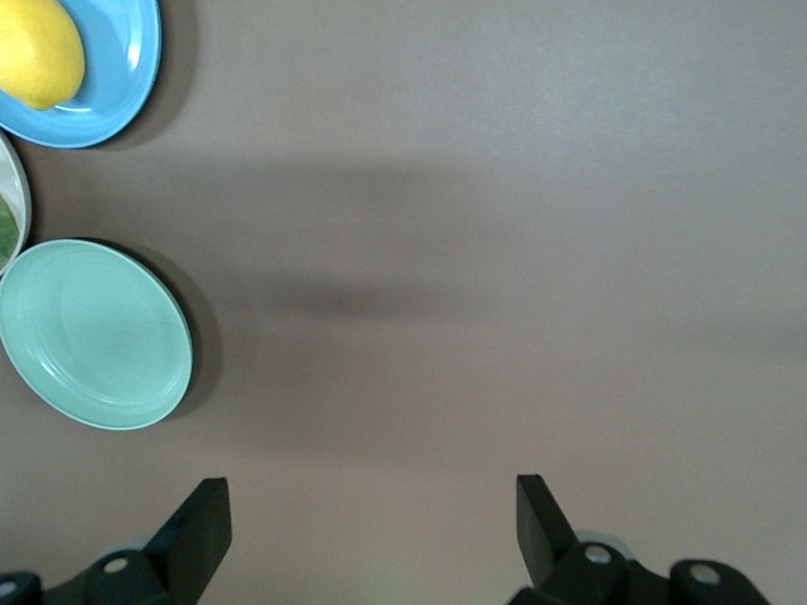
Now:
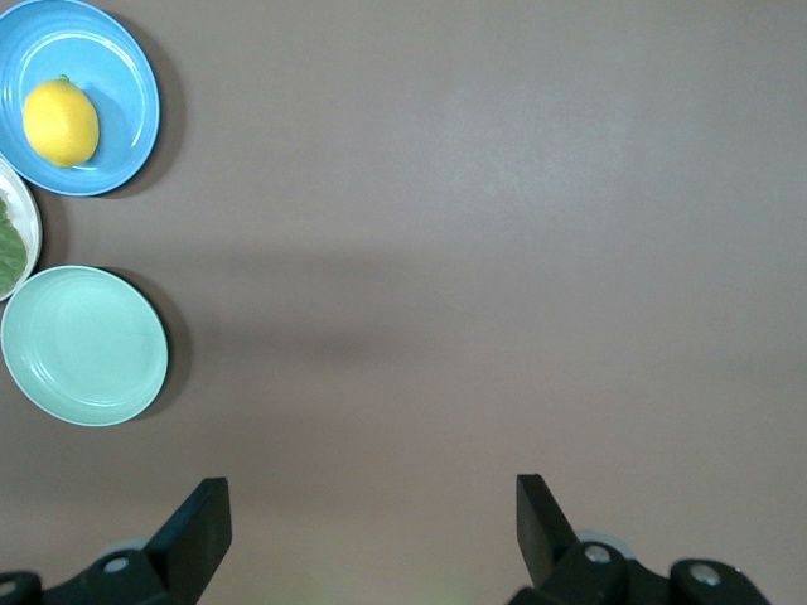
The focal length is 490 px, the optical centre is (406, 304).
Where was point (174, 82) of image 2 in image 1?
out of view
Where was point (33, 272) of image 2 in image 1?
[26, 246]
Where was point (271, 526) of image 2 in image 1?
[323, 542]
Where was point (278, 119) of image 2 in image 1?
[324, 31]
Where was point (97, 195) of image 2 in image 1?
[94, 146]
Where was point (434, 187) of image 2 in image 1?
[547, 129]
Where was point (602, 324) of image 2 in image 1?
[776, 326]
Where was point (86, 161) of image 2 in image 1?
[72, 100]
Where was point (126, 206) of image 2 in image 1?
[131, 159]
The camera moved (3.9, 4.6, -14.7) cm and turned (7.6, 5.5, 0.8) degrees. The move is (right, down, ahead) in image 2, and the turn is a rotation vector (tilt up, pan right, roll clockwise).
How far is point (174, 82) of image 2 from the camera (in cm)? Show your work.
Same point in image 1: out of view, so can't triangulate
Depth by eye ≈ 53.1 cm
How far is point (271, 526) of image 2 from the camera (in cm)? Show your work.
Same point in image 1: (323, 542)
Lens distortion: small
With the camera's turn undone = (323, 542) rotated by (-7.6, -5.5, -0.8) degrees = (269, 637)
Parallax in y = 637 - 526 = 111 px
Pixels from centre = 637 - 304 = 333 px
Depth = (focal length * move down - pixels from centre * move ahead) / parallax = (490 * 4.6 - 333 * (-14.7)) / 111 = (2254 - (-4895.1)) / 111 = 7149.1 / 111 = 64.4 cm
